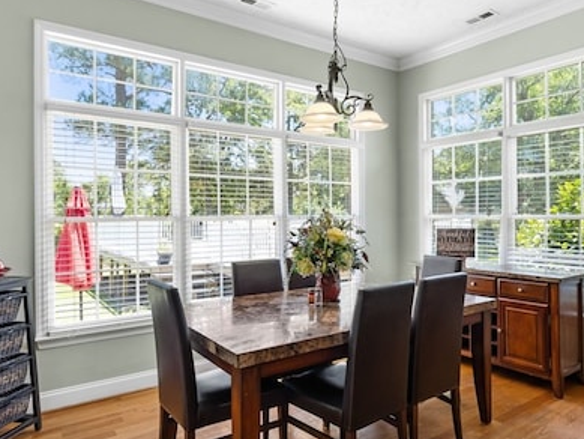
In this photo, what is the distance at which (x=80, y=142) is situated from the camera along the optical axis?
3527mm

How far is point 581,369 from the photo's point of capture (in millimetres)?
3544

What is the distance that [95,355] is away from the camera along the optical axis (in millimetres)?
3553

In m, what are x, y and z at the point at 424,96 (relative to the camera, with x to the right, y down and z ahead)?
(1.46, -1.35, 5.09)

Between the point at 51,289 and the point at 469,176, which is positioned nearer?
the point at 51,289

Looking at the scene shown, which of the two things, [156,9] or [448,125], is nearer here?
[156,9]

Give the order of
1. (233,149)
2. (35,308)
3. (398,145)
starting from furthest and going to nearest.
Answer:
(398,145)
(233,149)
(35,308)

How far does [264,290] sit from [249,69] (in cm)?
210

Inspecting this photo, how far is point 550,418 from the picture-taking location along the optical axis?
9.75 feet

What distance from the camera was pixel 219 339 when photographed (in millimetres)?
2097

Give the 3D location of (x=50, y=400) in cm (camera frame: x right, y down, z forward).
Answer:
(-168, 126, 333)

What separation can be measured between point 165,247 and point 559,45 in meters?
3.71

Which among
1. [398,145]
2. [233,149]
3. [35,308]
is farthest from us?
[398,145]

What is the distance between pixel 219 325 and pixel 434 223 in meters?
3.36

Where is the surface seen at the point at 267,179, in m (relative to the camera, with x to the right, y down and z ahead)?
(-0.22, -0.37, 4.45)

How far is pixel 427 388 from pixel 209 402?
1.13 m

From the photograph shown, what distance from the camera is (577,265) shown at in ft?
12.3

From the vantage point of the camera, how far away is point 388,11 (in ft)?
13.4

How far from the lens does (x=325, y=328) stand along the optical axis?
2.25 m

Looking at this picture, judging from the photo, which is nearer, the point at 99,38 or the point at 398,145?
the point at 99,38

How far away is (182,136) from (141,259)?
1058mm

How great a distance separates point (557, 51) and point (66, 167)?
4.04m

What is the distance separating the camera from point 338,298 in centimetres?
294
